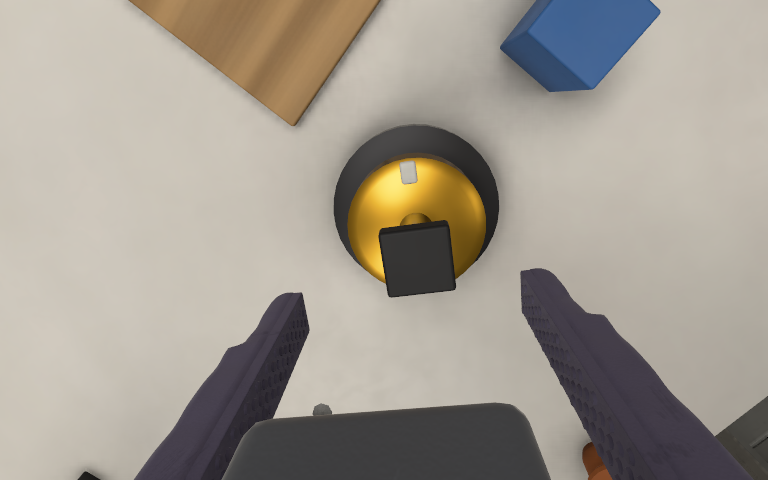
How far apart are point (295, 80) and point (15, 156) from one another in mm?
243

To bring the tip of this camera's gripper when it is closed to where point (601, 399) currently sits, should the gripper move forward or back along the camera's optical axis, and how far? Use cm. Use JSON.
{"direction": "back", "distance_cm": 7.3}

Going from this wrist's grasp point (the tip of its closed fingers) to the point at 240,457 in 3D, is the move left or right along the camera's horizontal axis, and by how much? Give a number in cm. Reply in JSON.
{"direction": "left", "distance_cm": 2.5}

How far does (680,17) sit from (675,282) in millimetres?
198

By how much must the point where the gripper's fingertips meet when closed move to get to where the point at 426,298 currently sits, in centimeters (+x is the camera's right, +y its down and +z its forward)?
(2.6, 2.7, 20.9)

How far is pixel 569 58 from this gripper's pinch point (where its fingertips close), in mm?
169

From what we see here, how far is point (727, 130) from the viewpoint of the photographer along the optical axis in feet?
1.054

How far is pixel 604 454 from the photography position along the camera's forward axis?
9.3 cm

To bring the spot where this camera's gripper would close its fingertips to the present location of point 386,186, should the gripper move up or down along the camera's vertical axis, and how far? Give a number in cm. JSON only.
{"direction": "up", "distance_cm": 5.7}

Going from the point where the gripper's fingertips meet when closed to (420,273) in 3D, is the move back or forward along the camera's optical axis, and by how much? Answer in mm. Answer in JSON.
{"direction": "forward", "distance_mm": 58}

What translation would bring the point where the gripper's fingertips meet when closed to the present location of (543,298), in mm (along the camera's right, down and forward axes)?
(39, -5, -30)

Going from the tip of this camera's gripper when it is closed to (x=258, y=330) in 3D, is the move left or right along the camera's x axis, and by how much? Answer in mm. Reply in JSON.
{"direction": "left", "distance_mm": 50}

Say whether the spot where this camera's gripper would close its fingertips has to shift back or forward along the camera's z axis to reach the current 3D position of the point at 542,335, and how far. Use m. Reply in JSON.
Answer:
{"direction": "back", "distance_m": 0.032}

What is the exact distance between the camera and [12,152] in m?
0.357

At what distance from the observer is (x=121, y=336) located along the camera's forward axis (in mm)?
404

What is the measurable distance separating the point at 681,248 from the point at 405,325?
0.231 metres

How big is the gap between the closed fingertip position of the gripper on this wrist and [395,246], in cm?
5.8

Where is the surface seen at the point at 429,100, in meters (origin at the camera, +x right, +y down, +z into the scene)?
(0.034, -0.104, 0.327)

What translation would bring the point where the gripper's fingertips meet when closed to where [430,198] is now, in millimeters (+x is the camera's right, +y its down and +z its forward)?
(19, -49, 109)

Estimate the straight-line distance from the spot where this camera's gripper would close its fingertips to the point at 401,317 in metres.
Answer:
0.220
